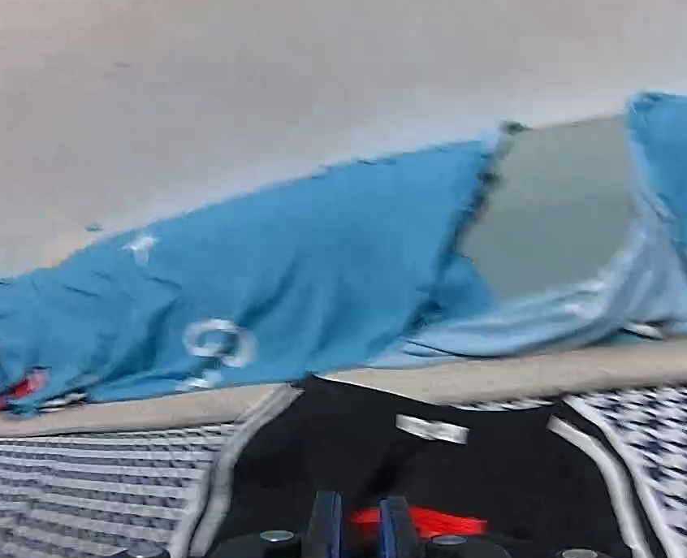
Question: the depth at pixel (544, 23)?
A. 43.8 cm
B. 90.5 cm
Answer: A

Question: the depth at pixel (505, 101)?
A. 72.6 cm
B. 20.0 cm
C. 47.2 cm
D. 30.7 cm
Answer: C

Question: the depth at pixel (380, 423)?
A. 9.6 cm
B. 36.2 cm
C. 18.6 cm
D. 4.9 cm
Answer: B

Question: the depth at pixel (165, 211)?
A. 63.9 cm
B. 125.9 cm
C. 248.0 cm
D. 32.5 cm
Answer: A

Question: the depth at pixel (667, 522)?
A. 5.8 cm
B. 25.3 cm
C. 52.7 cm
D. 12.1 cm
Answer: B

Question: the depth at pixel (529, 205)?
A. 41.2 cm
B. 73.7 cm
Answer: A

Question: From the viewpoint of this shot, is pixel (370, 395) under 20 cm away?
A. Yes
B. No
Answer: B

